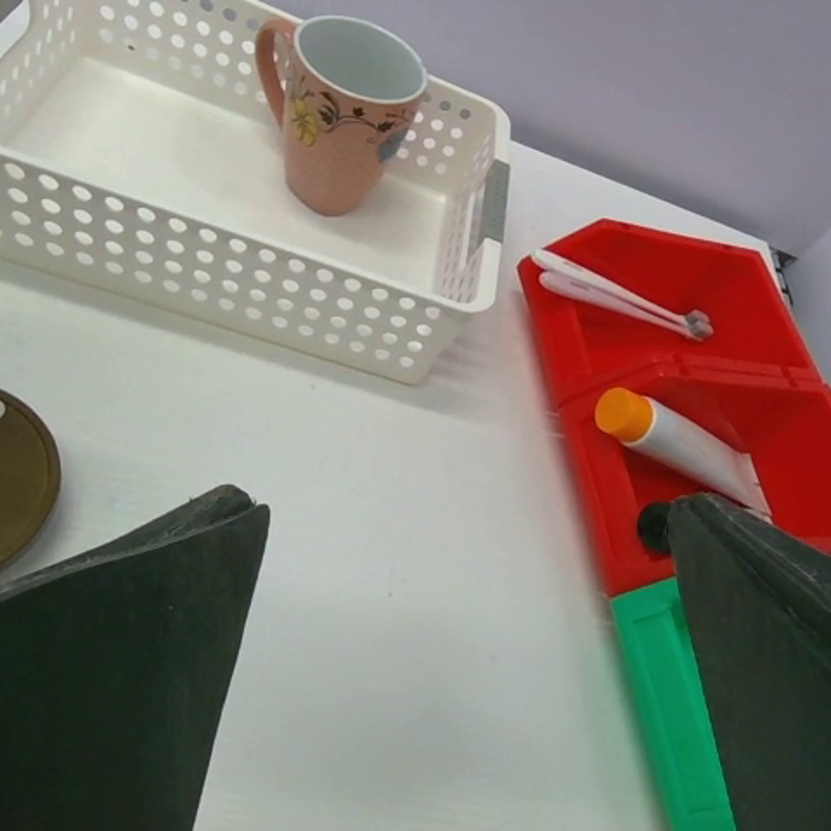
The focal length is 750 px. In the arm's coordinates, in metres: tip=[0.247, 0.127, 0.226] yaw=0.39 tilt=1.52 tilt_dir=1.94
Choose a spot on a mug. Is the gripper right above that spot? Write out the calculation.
Mug: at (345, 104)
Going straight down, the gripper lands at: (275, 745)
Offset right in the picture ≈ -0.030 m, after correcting for the viewing angle (in raw pixels, the point is right of the landing spot)
Offset up in the picture ≈ 0.316 m
Picture right, in the arm's axes = (cos(yaw), sin(yaw)) = (cos(0.39), sin(0.39)) = (0.925, 0.380)
Picture up, in the arm's axes = (-sin(yaw), cos(yaw)) = (-0.380, 0.925)
Move = offset right × picture right + offset up × picture up = -0.030 × (0.925, 0.380) + 0.316 × (-0.380, 0.925) = (-0.148, 0.281) m
New position = tip + move = (0.247, 0.127) + (-0.148, 0.281) = (0.099, 0.408) m
Length of the move = √((-0.148)² + 0.281²) = 0.318 m
Lined up (within 0.02 m)? 0.318 ≥ 0.02, so no
